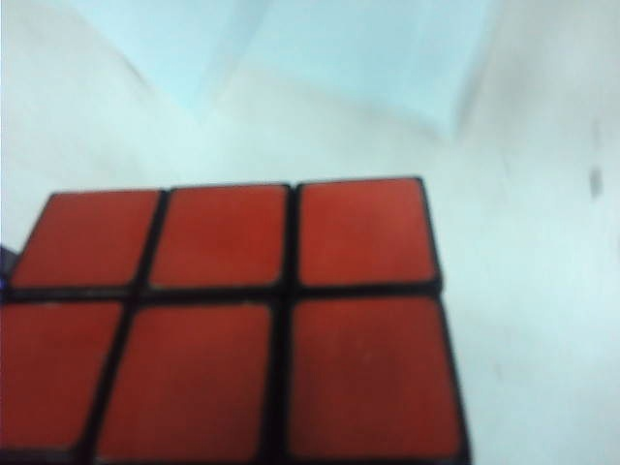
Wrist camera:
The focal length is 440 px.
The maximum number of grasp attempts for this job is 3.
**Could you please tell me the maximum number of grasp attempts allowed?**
3 attempts

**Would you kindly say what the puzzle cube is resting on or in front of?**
The puzzle cube is in front of a pale, whitish surface.

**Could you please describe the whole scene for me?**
A puzzle cube fills the lower left of the view, with its visible face made of red squares separated by black lines. Behind it is a pale, whitish surface with light blue, flat, sheet-like shapes near the top. The image is rather blurry.

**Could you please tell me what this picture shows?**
It shows a blurry close-up of a puzzle cube with red squares on a pale surface, with light blue flat items behind it.

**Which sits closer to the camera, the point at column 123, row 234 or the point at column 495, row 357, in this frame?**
The point at column 123, row 234.

